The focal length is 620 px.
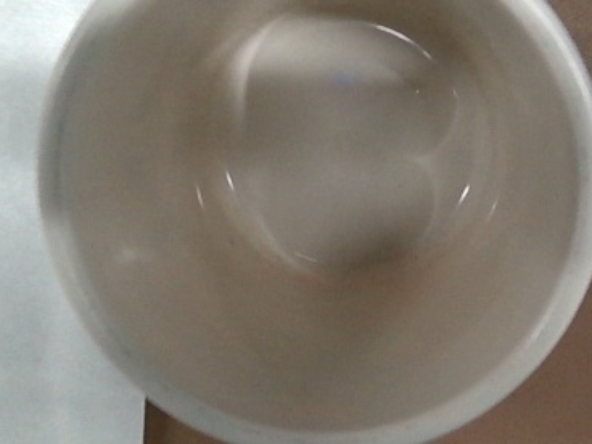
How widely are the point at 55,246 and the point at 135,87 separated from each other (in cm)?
3.6

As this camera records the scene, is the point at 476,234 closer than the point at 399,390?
No

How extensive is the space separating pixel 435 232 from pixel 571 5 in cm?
8.3

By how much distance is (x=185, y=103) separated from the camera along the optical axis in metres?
0.157

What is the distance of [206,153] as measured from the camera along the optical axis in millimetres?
173

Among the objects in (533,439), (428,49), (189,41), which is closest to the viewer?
(189,41)

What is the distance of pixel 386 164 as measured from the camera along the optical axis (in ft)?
0.583

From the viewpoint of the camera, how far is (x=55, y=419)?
0.231 meters

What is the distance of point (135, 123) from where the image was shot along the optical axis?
13.5 centimetres

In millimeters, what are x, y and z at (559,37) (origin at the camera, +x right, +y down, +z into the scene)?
(45, -32, 101)

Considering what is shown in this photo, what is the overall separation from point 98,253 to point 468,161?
0.324ft

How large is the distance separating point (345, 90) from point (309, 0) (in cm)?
2.9

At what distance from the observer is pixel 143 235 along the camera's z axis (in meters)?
0.138

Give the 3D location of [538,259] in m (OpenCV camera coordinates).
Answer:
(0.047, 0.007, 0.116)

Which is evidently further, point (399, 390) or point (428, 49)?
point (428, 49)

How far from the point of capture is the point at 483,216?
0.528 ft

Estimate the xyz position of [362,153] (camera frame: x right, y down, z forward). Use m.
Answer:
(0.019, -0.020, 0.178)

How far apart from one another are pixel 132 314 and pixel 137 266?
0.51 inches

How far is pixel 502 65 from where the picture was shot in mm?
129

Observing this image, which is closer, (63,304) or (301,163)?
(301,163)

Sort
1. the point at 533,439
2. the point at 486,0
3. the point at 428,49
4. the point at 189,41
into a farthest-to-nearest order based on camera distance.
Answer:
the point at 533,439 → the point at 428,49 → the point at 189,41 → the point at 486,0

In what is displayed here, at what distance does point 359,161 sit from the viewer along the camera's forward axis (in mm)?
179

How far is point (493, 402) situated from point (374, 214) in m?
0.082
